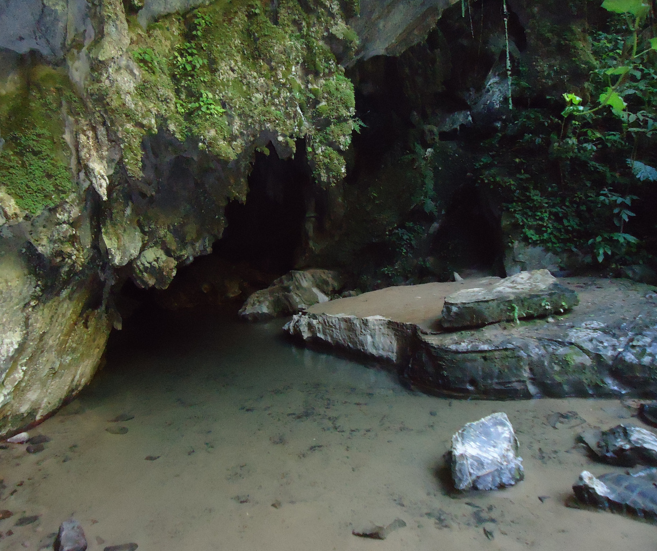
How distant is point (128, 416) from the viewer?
4.64m

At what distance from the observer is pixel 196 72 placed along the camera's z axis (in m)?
4.58

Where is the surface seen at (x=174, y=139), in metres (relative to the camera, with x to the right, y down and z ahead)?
(-1.82, -1.60, 4.74)

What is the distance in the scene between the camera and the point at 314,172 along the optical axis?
255 inches

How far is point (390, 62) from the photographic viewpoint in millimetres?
10166

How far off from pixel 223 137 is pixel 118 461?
11.9 ft

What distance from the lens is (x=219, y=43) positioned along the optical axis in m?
4.70

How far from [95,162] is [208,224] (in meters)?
2.43

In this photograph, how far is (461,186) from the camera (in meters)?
10.1

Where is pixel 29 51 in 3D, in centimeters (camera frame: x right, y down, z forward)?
(-265, -198, 355)

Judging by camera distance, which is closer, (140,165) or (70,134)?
(70,134)

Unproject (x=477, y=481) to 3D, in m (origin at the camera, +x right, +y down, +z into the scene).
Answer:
(1.12, 1.55, 3.03)

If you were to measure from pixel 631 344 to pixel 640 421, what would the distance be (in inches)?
36.4

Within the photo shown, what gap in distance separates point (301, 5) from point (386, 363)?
5009 millimetres

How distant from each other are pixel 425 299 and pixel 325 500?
4.45m

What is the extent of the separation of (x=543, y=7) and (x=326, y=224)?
676cm

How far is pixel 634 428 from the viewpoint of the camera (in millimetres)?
3242

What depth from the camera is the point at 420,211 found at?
1032 centimetres

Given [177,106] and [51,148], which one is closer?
[51,148]

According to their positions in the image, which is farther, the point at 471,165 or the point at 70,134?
the point at 471,165

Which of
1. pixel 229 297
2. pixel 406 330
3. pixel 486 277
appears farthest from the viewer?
pixel 229 297

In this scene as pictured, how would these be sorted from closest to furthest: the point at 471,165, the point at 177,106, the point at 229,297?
the point at 177,106
the point at 471,165
the point at 229,297

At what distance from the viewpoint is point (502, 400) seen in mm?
4429
